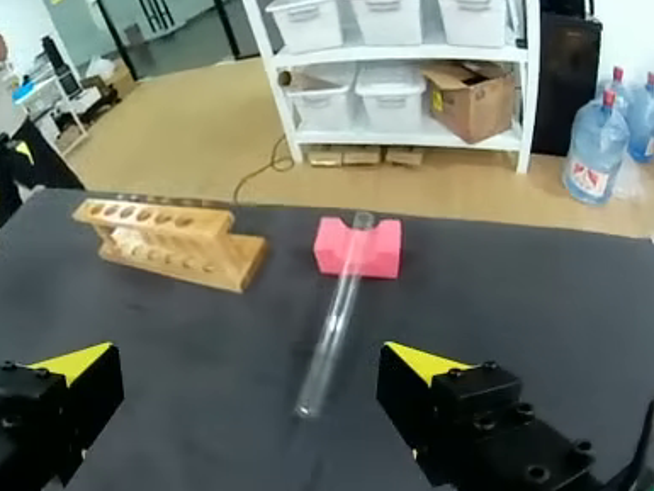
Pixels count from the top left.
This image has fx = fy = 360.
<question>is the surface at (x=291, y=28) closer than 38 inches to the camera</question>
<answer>No</answer>
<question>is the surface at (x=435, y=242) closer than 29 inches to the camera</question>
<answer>Yes</answer>
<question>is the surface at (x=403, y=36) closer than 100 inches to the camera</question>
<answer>Yes</answer>
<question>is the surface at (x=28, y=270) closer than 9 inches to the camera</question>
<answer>No</answer>
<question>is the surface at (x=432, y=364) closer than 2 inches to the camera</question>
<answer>No</answer>
